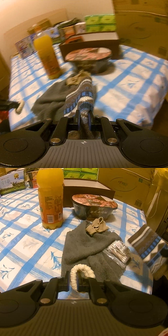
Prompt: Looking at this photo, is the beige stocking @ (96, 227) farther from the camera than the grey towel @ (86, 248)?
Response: yep

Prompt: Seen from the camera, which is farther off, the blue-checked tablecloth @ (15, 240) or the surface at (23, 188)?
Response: the surface at (23, 188)

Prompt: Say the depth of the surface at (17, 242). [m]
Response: 0.273m

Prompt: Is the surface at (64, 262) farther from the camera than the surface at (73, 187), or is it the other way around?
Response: the surface at (73, 187)

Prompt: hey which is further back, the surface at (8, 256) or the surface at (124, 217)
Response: the surface at (124, 217)

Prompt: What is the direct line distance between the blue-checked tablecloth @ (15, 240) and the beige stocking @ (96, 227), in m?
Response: 0.298m

